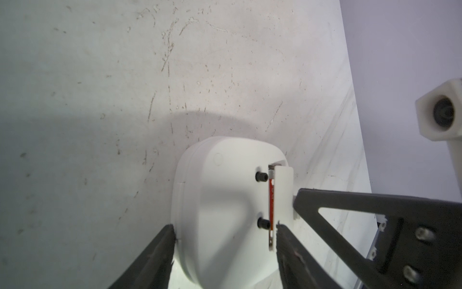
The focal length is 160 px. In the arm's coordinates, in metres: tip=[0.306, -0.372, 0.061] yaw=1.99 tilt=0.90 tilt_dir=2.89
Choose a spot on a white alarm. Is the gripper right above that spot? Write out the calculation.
White alarm: at (220, 200)
Going straight down, the gripper lands at: (227, 234)
Error right in the picture ≈ -0.006 m
Error up in the picture ≈ 0.018 m
Picture right, in the arm's axes = (cos(yaw), sin(yaw)) = (cos(1.99), sin(1.99)) = (-0.407, 0.913)
Picture up, in the arm's axes = (-sin(yaw), cos(yaw)) = (-0.913, -0.407)
Move = error right * picture right + error up * picture up = -0.006 * (-0.407, 0.913) + 0.018 * (-0.913, -0.407) = (-0.014, -0.013) m
Goal = tip + move = (0.306, -0.372) + (-0.014, -0.013) = (0.292, -0.385) m
Length of the move = sqrt((-0.014)^2 + (-0.013)^2) = 0.019 m
Lined up (within 0.02 m)? 0.019 < 0.02, so yes
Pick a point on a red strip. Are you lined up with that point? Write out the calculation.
Red strip: at (271, 198)
Going straight down, the gripper lands at: (227, 234)
Error right in the picture ≈ 0.040 m
Error up in the picture ≈ 0.016 m
Picture right, in the arm's axes = (cos(yaw), sin(yaw)) = (cos(1.99), sin(1.99)) = (-0.407, 0.913)
Picture up, in the arm's axes = (-sin(yaw), cos(yaw)) = (-0.913, -0.407)
Move = error right * picture right + error up * picture up = 0.040 * (-0.407, 0.913) + 0.016 * (-0.913, -0.407) = (-0.031, 0.030) m
Goal = tip + move = (0.306, -0.372) + (-0.031, 0.030) = (0.275, -0.342) m
Length of the move = sqrt((-0.031)^2 + 0.030^2) = 0.043 m
Lined up (within 0.02 m)? 0.043 >= 0.02, so no
